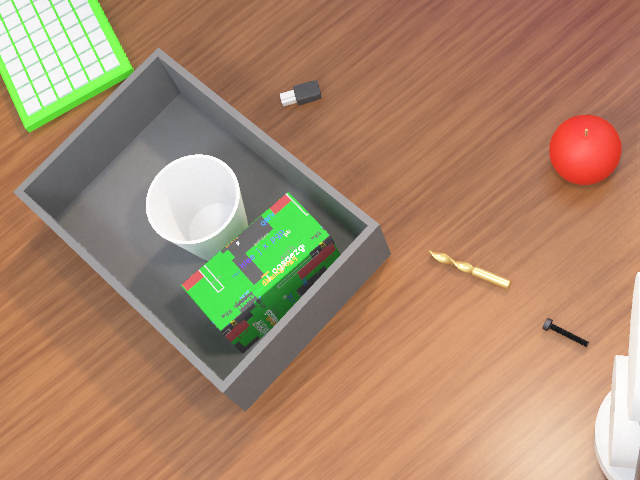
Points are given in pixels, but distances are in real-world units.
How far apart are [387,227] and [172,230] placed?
20.5cm

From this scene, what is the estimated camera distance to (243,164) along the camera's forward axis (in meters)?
1.062

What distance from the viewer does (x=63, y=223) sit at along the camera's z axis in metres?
1.079

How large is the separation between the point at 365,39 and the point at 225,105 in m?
0.179

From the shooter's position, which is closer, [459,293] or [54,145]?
[459,293]

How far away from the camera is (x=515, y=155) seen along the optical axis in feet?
3.316

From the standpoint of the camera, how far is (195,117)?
1094 millimetres

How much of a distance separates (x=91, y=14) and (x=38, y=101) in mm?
114

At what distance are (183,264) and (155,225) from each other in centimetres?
8.1

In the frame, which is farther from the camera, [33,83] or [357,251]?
[33,83]

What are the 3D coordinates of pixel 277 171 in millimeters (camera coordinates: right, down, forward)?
(-42, -68, 1052)

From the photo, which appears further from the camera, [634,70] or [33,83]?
[33,83]

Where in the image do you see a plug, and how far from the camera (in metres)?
[302,94], 1.067 metres

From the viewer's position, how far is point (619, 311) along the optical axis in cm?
93.7

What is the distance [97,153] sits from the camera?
1067mm

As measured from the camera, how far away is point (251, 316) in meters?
0.942

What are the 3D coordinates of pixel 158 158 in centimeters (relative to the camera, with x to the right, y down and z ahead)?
(-16.6, -8.4, 108.5)

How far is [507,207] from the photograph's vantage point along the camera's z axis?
993 millimetres
